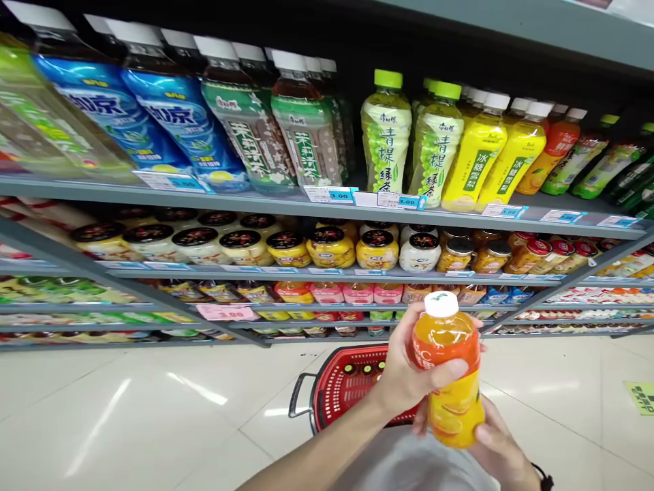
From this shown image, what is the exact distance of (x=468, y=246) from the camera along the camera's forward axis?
454 mm

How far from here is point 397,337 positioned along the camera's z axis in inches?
8.65

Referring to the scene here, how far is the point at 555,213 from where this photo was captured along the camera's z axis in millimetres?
268

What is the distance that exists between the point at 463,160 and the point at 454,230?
0.990ft

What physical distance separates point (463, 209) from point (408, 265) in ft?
0.873

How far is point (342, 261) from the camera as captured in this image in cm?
59.1

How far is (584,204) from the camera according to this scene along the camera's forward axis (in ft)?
1.075

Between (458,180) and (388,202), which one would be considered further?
(388,202)

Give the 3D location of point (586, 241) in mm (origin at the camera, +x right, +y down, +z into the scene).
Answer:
(668, -12, 363)

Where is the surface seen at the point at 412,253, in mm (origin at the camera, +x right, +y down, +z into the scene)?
(188, 26, 497)

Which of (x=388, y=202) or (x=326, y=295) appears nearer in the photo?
(x=388, y=202)

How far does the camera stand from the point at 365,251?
53.2 cm

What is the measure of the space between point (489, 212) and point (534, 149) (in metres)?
0.139

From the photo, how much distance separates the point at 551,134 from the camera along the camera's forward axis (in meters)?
0.271

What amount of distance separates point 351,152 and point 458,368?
48.3 cm

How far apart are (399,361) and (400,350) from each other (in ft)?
0.039

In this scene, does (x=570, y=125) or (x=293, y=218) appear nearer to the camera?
(x=570, y=125)

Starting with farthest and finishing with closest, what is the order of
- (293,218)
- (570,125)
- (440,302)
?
(293,218) → (570,125) → (440,302)

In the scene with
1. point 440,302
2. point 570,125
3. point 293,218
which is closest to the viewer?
point 440,302

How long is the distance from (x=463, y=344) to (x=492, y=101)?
367mm

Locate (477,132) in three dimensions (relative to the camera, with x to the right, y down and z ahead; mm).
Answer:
(176, -195, 225)

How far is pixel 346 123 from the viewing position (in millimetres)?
390

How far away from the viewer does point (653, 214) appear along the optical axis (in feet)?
0.686
